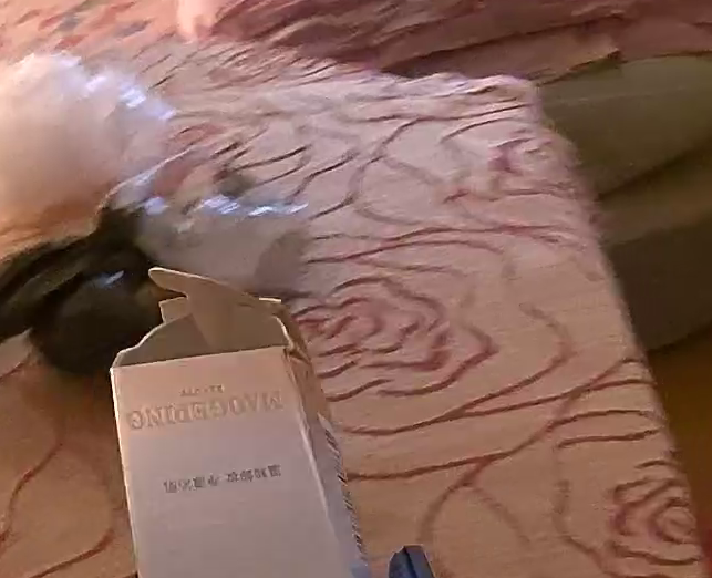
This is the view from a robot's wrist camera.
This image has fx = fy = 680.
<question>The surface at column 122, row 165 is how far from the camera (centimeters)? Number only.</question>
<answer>28.4</answer>
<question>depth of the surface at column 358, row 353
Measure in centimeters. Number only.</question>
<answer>22.0</answer>
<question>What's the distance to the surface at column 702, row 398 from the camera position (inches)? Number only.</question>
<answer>35.3</answer>
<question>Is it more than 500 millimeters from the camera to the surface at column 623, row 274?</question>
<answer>Yes.</answer>
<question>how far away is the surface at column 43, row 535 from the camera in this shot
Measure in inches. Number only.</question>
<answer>6.9</answer>
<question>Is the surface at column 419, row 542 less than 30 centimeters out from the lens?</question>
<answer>Yes.</answer>
